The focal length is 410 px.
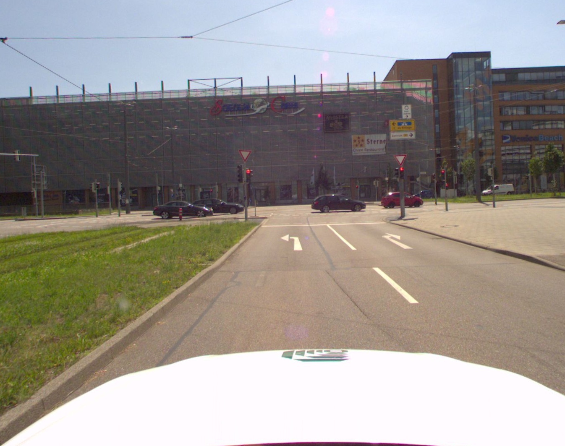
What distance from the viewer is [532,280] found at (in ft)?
22.8

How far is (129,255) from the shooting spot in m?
10.6

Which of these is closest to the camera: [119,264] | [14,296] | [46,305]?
[46,305]

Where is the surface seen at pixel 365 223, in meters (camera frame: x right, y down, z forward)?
(4.60, -0.01, 22.22)

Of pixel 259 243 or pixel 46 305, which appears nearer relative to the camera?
pixel 46 305

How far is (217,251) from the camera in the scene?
11.0 metres

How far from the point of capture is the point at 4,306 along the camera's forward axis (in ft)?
19.2

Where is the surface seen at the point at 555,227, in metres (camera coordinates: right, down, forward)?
(9.44, 0.16, 13.48)

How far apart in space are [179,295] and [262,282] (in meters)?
1.78

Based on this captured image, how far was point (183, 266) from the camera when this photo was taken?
8.80m

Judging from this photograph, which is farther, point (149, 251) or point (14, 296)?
point (149, 251)

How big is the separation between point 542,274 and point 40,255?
12.3 metres

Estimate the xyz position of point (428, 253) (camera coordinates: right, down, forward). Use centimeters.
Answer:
(388, 78, 1063)

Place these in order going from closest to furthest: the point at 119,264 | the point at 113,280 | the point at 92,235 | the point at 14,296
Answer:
the point at 14,296 < the point at 113,280 < the point at 119,264 < the point at 92,235

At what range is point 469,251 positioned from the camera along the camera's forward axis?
10.7m

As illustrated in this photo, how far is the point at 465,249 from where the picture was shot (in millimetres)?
11087

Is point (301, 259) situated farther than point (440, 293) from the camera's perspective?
Yes

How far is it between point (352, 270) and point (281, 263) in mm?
1826

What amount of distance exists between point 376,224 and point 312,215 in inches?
398

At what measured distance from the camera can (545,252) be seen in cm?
932

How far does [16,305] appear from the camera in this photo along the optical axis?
6105 mm

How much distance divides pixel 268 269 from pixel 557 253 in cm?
671

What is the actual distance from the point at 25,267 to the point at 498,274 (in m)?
10.3
